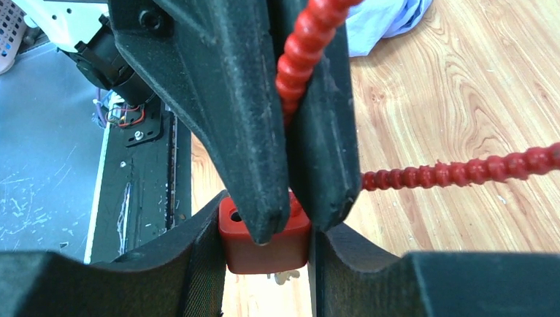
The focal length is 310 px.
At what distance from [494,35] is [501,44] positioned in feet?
0.060

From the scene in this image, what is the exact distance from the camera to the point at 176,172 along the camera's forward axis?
1.531 feet

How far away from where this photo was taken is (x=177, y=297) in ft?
0.221

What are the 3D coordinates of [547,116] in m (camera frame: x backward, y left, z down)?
(-0.334, -0.290, -0.045)

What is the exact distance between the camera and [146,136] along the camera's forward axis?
49.7 centimetres

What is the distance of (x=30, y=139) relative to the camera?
1.970 feet

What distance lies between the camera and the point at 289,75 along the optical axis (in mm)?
49

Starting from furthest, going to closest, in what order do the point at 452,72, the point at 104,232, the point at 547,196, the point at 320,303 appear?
the point at 104,232 > the point at 452,72 > the point at 547,196 > the point at 320,303

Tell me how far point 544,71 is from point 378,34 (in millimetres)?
194

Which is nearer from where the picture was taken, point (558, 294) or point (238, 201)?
point (558, 294)

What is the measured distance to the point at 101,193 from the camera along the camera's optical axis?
18.88 inches

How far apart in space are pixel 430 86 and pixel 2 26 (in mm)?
925

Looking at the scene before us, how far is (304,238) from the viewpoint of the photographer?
11.3 cm

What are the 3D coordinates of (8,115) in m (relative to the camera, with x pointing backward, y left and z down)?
(-0.662, 0.574, -0.090)

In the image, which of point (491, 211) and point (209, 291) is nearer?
point (209, 291)

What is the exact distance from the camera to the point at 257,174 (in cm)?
5.0

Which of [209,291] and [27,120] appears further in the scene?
[27,120]

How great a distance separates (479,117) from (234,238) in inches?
14.01

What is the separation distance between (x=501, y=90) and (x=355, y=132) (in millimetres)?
404

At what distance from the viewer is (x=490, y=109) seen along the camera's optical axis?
357 mm

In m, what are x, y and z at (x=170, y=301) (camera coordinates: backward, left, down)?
(-0.063, 0.022, 0.029)

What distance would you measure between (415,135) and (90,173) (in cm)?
49.2

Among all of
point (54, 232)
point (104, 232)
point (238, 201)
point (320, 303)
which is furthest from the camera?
point (54, 232)
